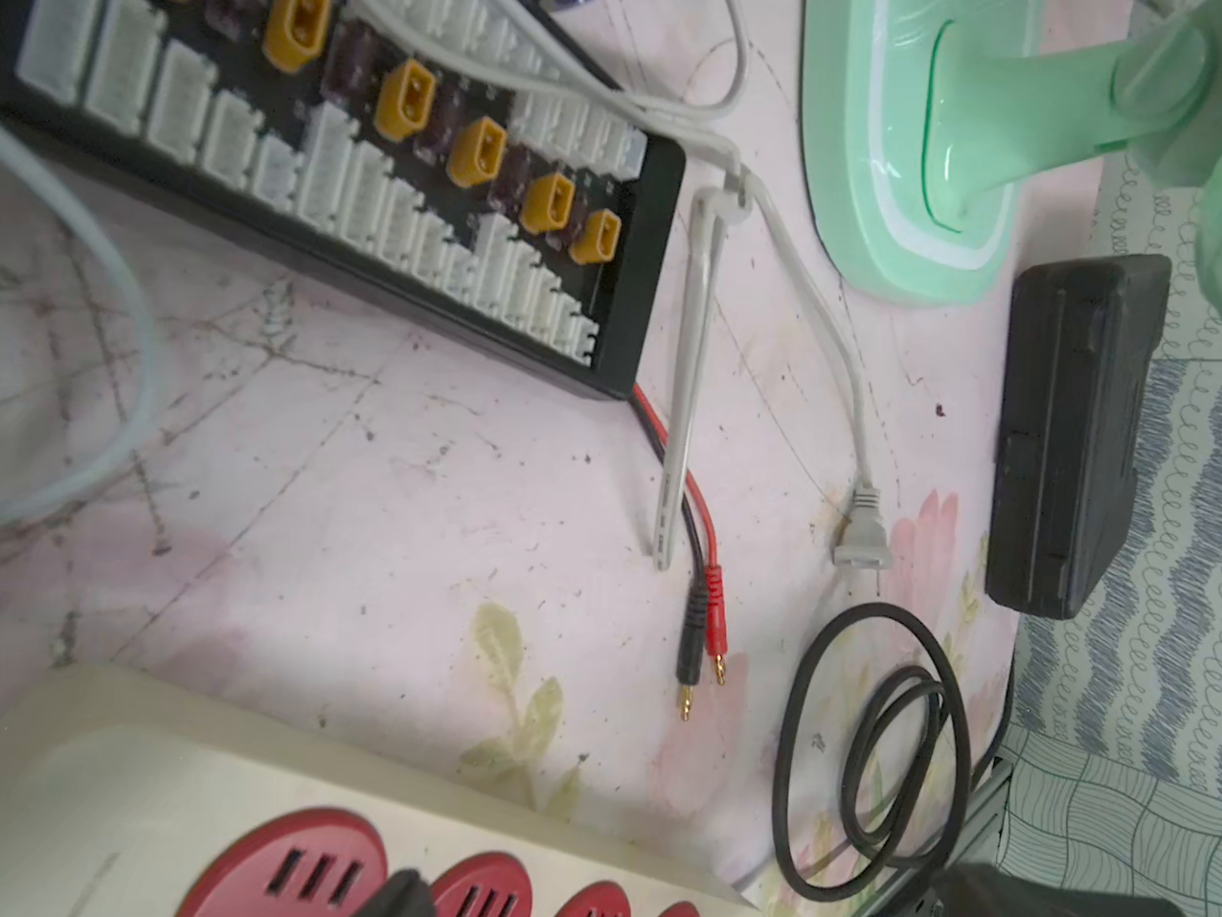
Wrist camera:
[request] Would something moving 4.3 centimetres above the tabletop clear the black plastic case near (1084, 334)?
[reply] No.
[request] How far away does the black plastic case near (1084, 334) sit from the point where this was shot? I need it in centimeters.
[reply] Its depth is about 41.0 centimetres.
